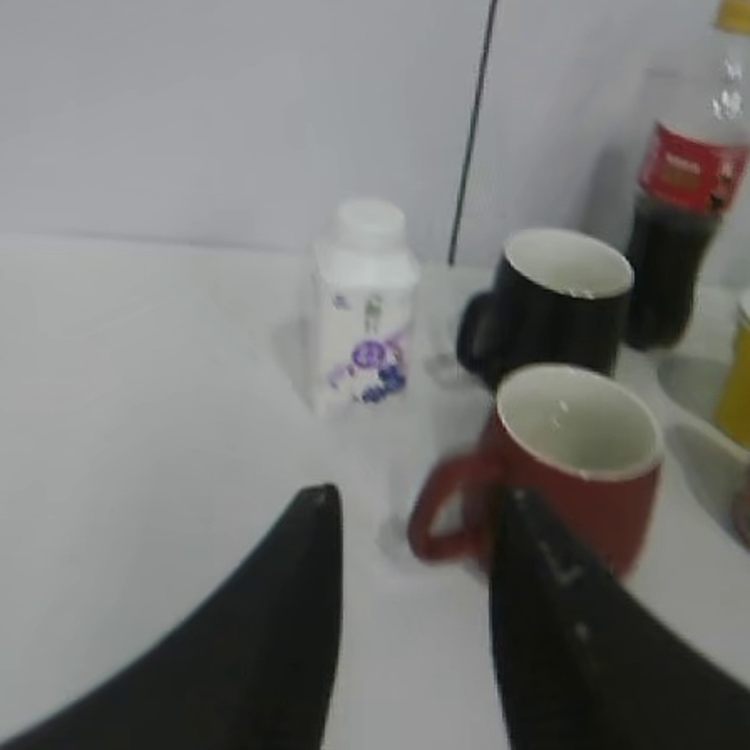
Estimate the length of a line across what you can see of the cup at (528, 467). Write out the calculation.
Real span ~ 9.2 cm
Edges: (452, 457), (657, 484)
Span in the image = sqrt((657 - 452)**2 + (484 - 457)**2) = 207 px
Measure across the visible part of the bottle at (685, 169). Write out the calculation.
Real span ~ 6.2 cm
Edges: (644, 155), (737, 188)
Span in the image = sqrt((737 - 644)**2 + (188 - 155)**2) = 99 px
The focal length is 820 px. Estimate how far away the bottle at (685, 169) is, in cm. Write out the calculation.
Depth = focal length * real span / span in the image = 820 * 6.2 / 99 = 51.4 cm
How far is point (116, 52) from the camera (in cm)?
55.7
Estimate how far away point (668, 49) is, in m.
0.588
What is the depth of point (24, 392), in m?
0.474
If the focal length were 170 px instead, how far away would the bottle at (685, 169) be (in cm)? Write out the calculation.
Depth = focal length * real span / span in the image = 170 * 6.2 / 99 = 10.6 cm
